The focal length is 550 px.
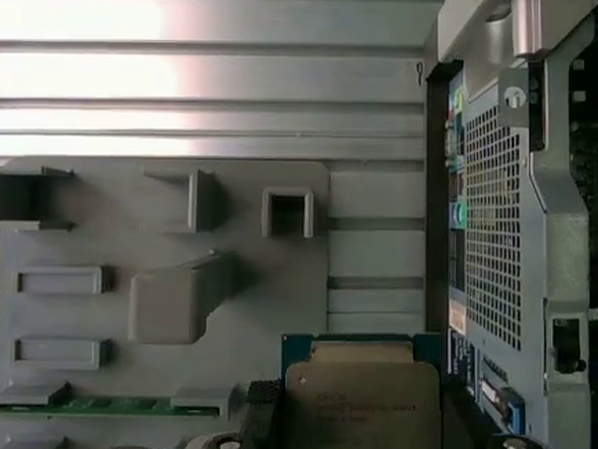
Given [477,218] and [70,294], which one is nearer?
[477,218]

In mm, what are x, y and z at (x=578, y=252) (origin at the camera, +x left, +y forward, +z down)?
(-103, 197, 10)

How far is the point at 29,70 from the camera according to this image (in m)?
0.378

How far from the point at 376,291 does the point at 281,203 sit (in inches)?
3.53

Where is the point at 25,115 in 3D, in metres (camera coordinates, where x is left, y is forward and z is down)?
(0.187, 0.379, -0.075)

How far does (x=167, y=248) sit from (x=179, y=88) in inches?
4.29

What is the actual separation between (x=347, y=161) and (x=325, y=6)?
110 millimetres

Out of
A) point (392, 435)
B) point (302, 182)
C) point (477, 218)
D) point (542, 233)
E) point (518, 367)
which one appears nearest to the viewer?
point (392, 435)

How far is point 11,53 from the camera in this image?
38.0 centimetres

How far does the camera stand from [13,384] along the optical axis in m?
0.370

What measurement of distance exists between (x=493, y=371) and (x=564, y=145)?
11.6 centimetres

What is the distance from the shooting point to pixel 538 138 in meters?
0.214

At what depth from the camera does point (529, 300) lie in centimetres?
21.4

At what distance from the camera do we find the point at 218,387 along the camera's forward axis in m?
0.367

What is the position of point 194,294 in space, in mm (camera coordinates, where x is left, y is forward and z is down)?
(42, 229, 28)

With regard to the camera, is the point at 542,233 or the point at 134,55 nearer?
the point at 542,233

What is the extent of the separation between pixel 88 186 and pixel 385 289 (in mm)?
210

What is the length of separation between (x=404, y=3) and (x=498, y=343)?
0.240 metres

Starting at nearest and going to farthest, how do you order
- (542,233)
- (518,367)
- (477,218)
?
1. (542,233)
2. (518,367)
3. (477,218)

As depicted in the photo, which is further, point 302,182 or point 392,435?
point 302,182

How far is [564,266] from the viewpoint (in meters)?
0.198

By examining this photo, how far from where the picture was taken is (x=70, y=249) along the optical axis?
0.371 metres

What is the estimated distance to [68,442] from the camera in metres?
0.371
